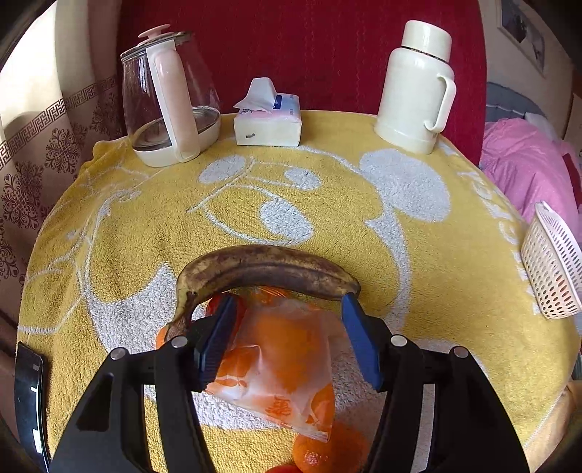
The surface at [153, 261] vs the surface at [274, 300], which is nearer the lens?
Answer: Should be the surface at [274, 300].
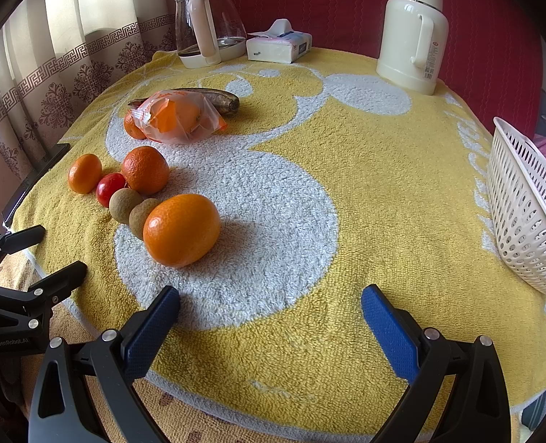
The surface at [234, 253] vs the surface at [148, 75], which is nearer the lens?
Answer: Should be the surface at [234, 253].
